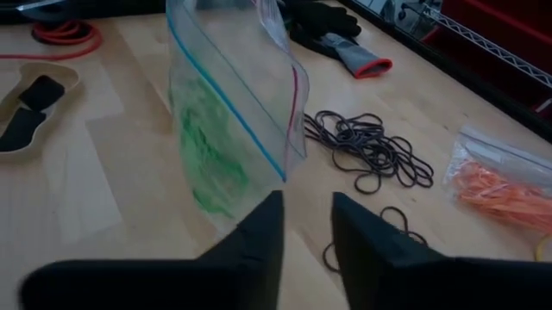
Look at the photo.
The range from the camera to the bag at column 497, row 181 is 335 mm.
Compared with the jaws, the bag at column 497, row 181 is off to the right.
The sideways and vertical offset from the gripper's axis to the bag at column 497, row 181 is 252 mm right and 90 mm down.
